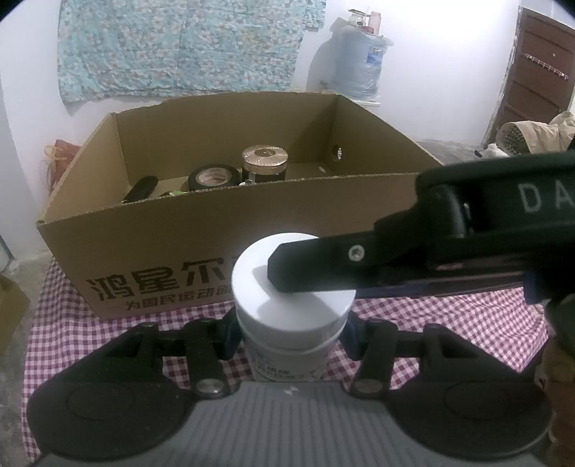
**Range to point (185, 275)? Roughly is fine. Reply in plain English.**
The estimated depth of point (185, 275) from the camera is 17 cm.

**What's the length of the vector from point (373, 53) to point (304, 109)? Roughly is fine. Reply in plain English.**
From point (373, 53) to point (304, 109) it is 122 cm.

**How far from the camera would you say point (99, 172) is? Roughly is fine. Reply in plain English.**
The camera sees point (99, 172) at a depth of 21 cm.

